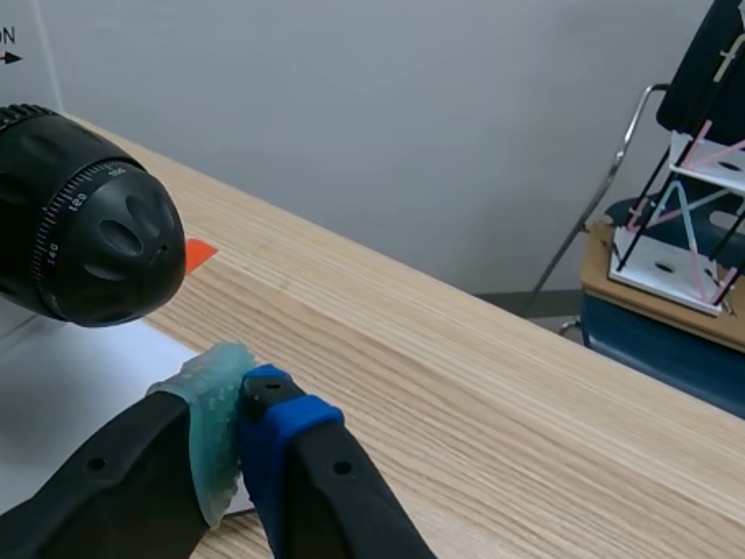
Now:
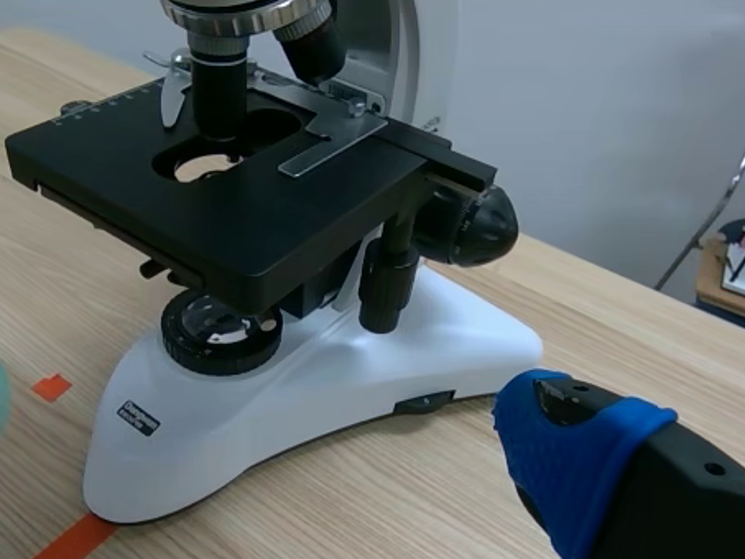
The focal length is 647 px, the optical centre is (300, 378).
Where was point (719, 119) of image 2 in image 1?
[601, 88]
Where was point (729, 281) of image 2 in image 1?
[616, 271]
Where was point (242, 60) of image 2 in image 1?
out of view
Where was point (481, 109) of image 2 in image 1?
[346, 77]
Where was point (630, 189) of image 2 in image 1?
[513, 167]
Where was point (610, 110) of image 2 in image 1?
[487, 78]
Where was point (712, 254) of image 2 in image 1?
[599, 238]
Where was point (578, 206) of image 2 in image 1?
[458, 186]
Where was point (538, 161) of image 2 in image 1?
[413, 137]
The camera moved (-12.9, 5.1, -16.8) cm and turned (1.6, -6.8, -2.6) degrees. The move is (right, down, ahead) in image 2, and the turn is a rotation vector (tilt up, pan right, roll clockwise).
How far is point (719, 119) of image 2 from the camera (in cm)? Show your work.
In image 1: (601, 88)
Lens distortion: too large to triangulate
Estimated depth ≈ 118.1 cm
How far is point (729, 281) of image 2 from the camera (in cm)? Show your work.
In image 1: (616, 271)
Lens distortion: too large to triangulate
Estimated depth ≈ 103.3 cm
